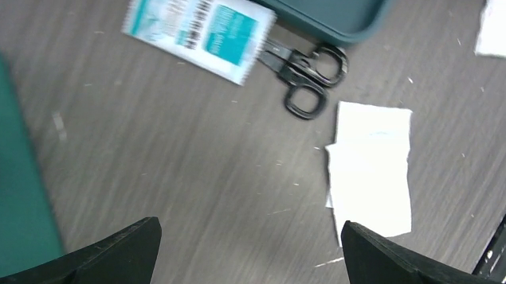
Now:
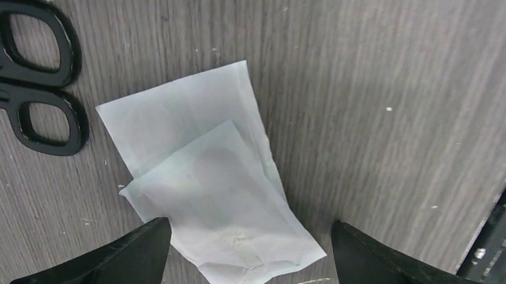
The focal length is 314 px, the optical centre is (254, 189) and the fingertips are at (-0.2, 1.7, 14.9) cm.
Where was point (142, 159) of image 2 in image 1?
[343, 136]
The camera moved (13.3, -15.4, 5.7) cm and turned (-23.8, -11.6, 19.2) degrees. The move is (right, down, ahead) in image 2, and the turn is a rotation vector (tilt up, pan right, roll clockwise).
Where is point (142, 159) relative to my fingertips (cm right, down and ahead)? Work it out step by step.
Match in image 1: (343, 136)
Lens distortion: small
Without the rotation = (343, 136) rotated by (23.8, 11.6, -19.2) degrees = (388, -79)
Parallax in x = 388 - 142 = 246 px
Pixels from centre = 388 - 254 = 134 px
Depth = (focal length · move right - pixels from centre · move ahead) / parallax = (314 · 13.3 - 134 · 5.7) / 246 = (4176.2 - 763.8) / 246 = 3412.4 / 246 = 13.9 cm
Right of the camera = (x - centre x) · depth / focal length = (142 - 254) · 13.9 / 314 = -5.0 cm
Down from the camera = (y - centre y) · depth / focal length = (159 - 189) · 13.9 / 314 = -1.3 cm
From the fingertips = (right, down, depth) - fingertips = (-5.0, -1.3, 13.9) - (-0.2, 1.7, 14.9) = (-4.8, -3.0, -1.0) cm
Between the fingers? no
